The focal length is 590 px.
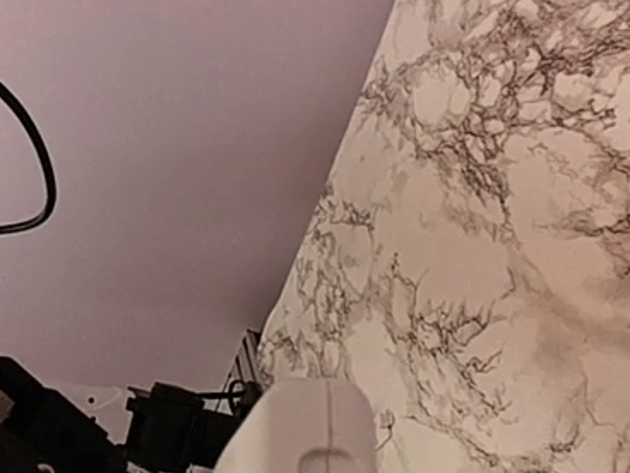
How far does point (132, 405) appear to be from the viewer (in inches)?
20.63

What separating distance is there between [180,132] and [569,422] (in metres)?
0.574

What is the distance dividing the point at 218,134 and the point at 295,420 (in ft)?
2.193

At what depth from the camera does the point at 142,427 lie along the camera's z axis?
0.527 metres

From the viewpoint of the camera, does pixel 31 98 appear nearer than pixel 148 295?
Yes

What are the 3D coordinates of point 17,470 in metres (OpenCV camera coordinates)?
(-0.071, 0.057, 0.123)

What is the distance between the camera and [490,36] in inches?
16.59

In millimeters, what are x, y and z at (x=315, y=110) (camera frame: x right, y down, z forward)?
(2, -157, 728)

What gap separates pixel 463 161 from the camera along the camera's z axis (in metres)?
0.408

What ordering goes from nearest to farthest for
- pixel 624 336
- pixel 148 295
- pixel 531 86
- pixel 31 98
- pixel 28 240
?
pixel 624 336 → pixel 531 86 → pixel 31 98 → pixel 28 240 → pixel 148 295

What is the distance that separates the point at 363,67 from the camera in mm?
727

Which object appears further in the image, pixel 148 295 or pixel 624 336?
pixel 148 295

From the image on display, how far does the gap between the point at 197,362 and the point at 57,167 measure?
1.073 feet

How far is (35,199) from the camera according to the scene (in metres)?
0.679

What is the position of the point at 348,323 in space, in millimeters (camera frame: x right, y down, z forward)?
(29, 75, 508)

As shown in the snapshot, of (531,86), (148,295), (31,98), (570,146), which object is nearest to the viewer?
(570,146)

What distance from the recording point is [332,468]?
0.064 m

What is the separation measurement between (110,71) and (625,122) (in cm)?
58.0

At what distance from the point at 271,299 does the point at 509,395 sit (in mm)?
526

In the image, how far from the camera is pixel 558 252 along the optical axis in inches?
11.33

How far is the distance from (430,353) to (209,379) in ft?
1.667

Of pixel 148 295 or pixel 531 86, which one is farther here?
pixel 148 295

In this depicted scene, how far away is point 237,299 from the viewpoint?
77.8 cm
